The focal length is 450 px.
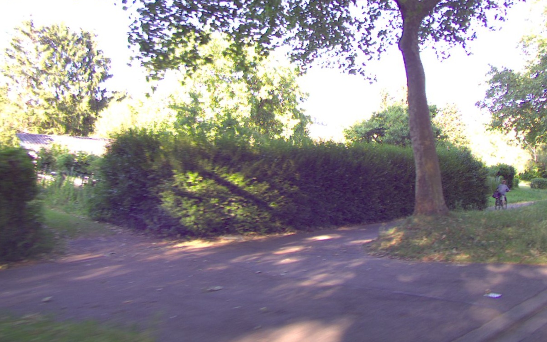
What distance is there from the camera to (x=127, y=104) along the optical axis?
51.7 m

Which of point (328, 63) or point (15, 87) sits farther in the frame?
point (15, 87)

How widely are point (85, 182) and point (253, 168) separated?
762 centimetres

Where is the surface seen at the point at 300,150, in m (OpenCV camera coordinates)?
(0.85, -0.62, 14.70)

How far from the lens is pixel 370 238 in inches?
475

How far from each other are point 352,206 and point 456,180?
837cm

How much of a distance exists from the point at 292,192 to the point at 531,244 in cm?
719

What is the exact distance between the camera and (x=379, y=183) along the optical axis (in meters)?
17.1

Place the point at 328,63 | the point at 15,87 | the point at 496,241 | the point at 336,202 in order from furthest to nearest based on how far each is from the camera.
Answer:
1. the point at 15,87
2. the point at 328,63
3. the point at 336,202
4. the point at 496,241

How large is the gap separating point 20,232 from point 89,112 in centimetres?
5361

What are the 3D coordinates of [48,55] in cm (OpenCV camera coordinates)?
(-3026, -1490, 5897)

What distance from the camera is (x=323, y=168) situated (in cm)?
1520

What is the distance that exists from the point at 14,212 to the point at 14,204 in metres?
0.17

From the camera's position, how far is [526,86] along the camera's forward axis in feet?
107

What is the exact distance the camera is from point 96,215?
47.5 ft

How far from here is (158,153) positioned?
12.4m

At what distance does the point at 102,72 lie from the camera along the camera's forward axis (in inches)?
2441

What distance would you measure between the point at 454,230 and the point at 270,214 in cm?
533

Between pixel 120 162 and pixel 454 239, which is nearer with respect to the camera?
pixel 454 239

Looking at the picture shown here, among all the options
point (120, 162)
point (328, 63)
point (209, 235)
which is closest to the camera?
point (209, 235)

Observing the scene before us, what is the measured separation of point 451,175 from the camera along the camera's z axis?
21587 mm

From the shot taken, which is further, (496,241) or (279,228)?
(279,228)

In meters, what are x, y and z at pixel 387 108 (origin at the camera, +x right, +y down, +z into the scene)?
(8.83, -4.64, 35.53)
